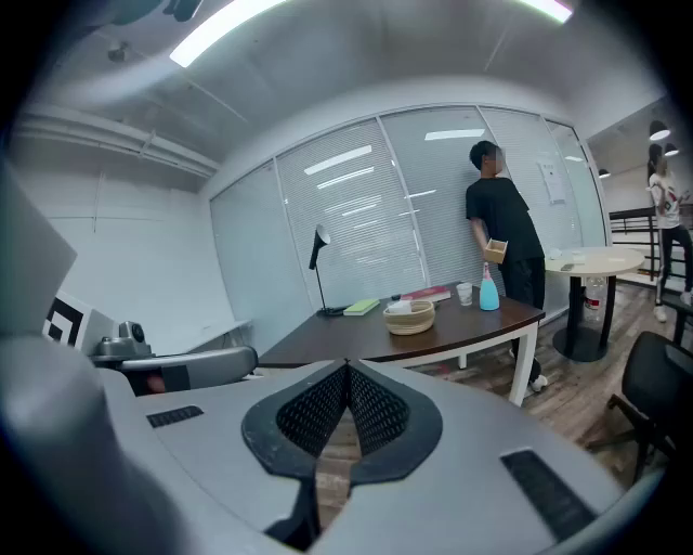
Where along the depth axis is pixel [395, 340], counting from the camera?
A. 1.0 meters B. 0.3 meters C. 0.6 meters D. 1.8 meters
C. 0.6 meters
Find out if the basket seen at [409, 318] is farther than 0.2 meters from the camera
A. Yes B. No
A. Yes
How far away from the viewer does pixel [220, 241] sit?
A. 1.0 meters B. 1.6 meters
B. 1.6 meters
At what distance from the camera does pixel [231, 224] appear?
A. 4.3 meters B. 7.2 meters C. 2.6 meters D. 1.6 meters
D. 1.6 meters
How far is pixel [298, 181] from me, looking through this camera?
A. 1.4 meters B. 0.8 meters C. 0.5 meters
A. 1.4 meters
i need the depth for pixel [470, 359]
A. 1.2 meters B. 2.4 meters C. 4.9 meters
A. 1.2 meters
Quick check: how far is the basket seen at [409, 318] from pixel [298, 181]?
A. 1.5 meters B. 0.9 meters
A. 1.5 meters
How far off is pixel [199, 218] from whoever took this picture?
A. 1.5 meters B. 2.5 meters C. 4.2 meters
A. 1.5 meters
